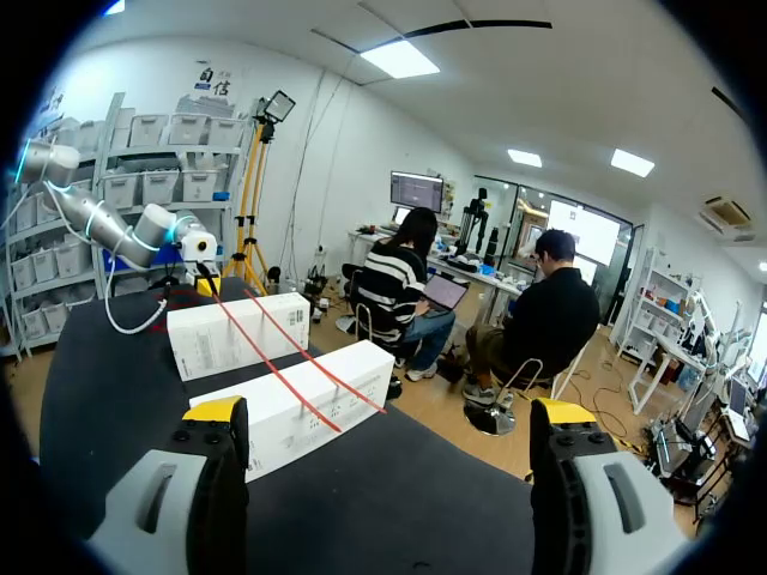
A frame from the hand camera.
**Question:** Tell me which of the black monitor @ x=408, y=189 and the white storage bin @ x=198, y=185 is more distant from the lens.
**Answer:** The black monitor.

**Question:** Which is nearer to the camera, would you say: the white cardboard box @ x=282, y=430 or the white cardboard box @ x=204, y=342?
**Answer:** The white cardboard box @ x=282, y=430.

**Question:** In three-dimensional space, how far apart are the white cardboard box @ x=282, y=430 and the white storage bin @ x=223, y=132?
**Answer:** 202.3 centimeters.

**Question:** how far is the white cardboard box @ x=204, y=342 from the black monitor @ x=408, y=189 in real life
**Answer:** 245.8 centimeters.

